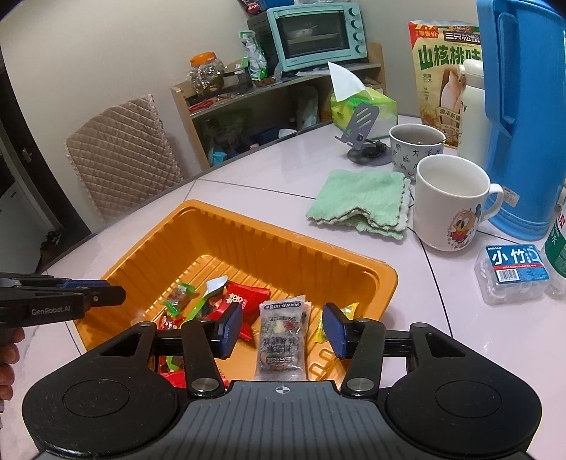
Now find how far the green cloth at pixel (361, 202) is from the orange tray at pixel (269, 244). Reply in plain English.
It comes to 135 millimetres.
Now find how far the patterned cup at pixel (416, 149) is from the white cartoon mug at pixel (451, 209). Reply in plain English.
It comes to 139 millimetres.
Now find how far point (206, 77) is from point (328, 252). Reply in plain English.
It comes to 1014 millimetres.
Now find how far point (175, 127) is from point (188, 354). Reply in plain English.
It comes to 1324 millimetres.
